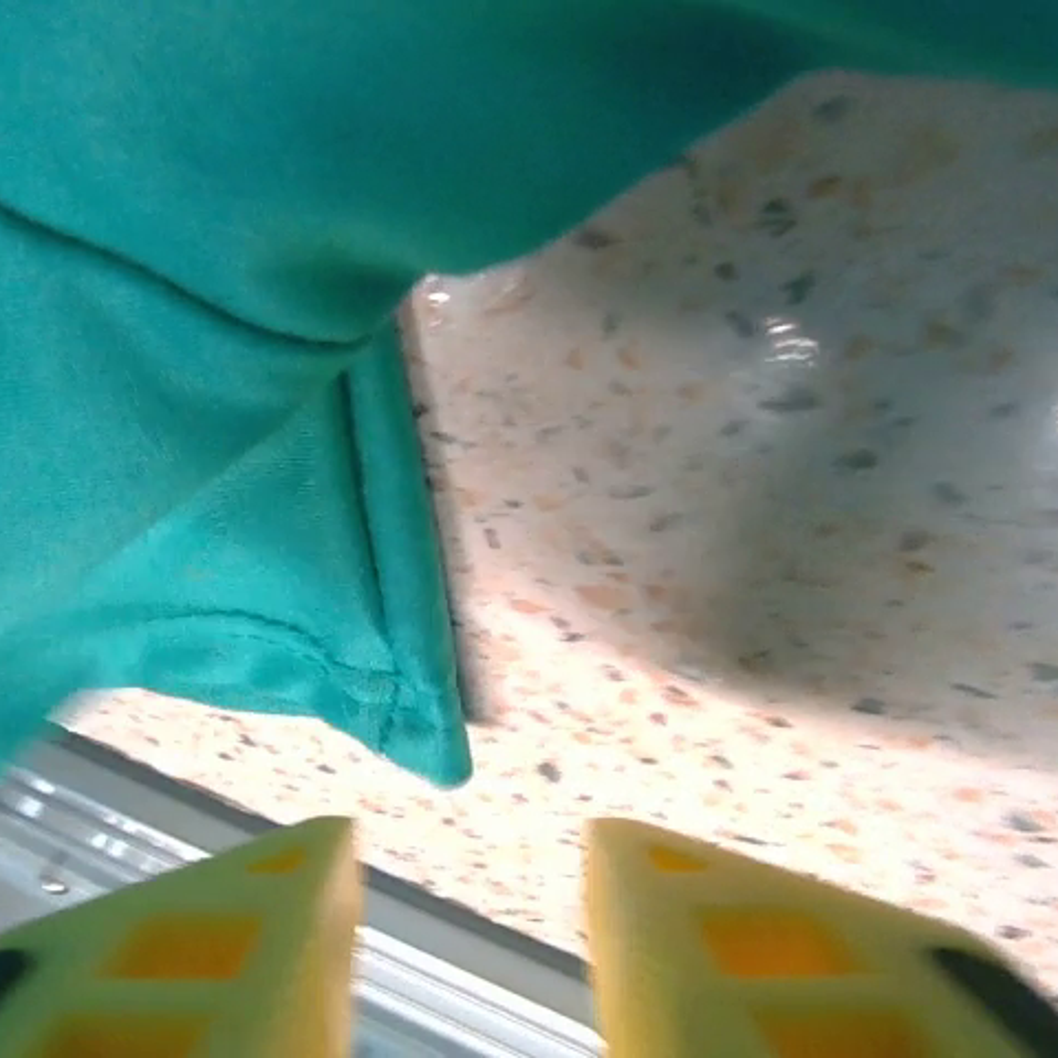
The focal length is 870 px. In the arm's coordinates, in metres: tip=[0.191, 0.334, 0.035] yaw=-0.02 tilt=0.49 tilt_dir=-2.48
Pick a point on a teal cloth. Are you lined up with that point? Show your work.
Teal cloth: at (87, 252)
Spot straight below the gripper: (549, 679)
Offset right in the image ≈ -0.045 m
Offset up in the image ≈ 0.053 m
Image right, in the arm's axes = (cos(yaw), sin(yaw)) = (cos(-0.02), sin(-0.02)) = (1.000, -0.020)
Image up, in the arm's axes = (-sin(yaw), cos(yaw)) = (0.020, 1.000)
Move = offset right * image right + offset up * image up = -0.045 * (1.000, -0.020) + 0.053 * (0.020, 1.000) = (-0.044, 0.054) m
Target = tip + move = (0.191, 0.334) + (-0.044, 0.054) = (0.147, 0.388) m
Length of the move = sqrt((-0.044)^2 + 0.054^2) = 0.070 m
Lined up (within 0.02 m)? 0.070 >= 0.02, so no
